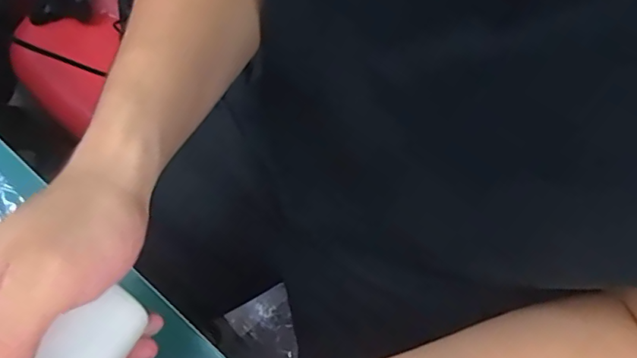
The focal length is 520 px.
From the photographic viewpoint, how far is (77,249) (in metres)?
0.19

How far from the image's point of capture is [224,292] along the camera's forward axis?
54.5 cm

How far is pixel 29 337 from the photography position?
178mm

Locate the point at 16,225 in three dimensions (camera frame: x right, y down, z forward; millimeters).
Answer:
(-123, 19, 202)

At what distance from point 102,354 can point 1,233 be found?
66 millimetres

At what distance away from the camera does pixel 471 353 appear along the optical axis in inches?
10.42

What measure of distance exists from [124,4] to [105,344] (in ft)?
1.89

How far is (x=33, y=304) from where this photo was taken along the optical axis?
0.18 metres

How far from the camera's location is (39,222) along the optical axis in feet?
0.66

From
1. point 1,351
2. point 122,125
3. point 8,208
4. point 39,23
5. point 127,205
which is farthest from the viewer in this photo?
point 39,23

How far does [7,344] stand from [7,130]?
108.5cm

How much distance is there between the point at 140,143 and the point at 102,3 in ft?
1.87

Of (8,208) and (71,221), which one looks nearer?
(71,221)

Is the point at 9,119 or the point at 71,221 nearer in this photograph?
the point at 71,221

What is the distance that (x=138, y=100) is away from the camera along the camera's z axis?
25.5 centimetres

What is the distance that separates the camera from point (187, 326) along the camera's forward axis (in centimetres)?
38.9

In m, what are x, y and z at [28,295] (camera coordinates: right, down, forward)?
(-0.104, 0.042, 0.178)

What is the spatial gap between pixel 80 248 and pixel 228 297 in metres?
0.37

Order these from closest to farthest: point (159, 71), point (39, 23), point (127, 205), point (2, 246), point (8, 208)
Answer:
point (2, 246) → point (127, 205) → point (159, 71) → point (8, 208) → point (39, 23)

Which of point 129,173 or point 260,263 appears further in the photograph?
point 260,263

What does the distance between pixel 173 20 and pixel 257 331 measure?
814 millimetres

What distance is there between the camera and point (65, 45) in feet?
2.27

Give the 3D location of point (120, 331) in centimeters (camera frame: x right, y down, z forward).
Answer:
(-9.0, 6.9, 22.6)
